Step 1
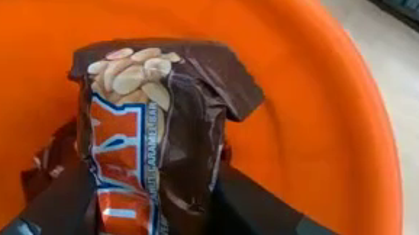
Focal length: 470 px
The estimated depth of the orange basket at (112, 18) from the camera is 15.9 cm.
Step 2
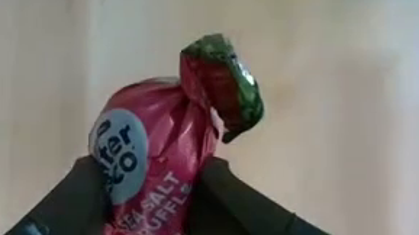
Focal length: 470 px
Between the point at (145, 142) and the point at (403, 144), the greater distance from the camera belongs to the point at (403, 144).
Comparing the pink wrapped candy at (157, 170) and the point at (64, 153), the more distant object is the point at (64, 153).
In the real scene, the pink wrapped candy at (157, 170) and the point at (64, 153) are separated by 10.2 cm, point to point.
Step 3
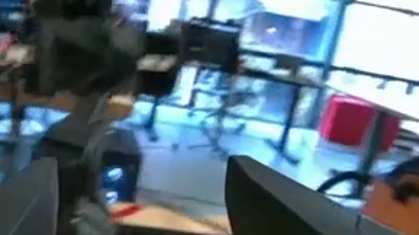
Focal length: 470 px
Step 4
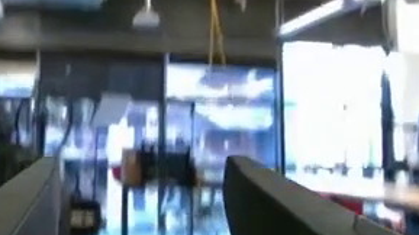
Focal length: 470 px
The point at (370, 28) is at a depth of 545.7 cm.
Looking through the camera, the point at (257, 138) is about 507.8 cm away.
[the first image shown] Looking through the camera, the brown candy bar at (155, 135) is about 8.6 cm away.
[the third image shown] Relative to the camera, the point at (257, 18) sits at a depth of 474.5 cm.
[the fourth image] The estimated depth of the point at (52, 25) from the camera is 464.8 cm.
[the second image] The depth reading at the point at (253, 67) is 19.8 cm.
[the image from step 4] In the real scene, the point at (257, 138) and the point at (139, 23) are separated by 168.1 cm, point to point.
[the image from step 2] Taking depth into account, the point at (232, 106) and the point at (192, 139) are 1.0 cm apart.
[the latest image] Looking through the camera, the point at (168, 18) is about 497.6 cm away.
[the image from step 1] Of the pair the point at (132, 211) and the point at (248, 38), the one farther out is the point at (248, 38).
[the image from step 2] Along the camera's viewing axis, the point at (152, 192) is 9.1 cm out.
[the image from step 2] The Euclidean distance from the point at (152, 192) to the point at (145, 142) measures 1.0 cm.
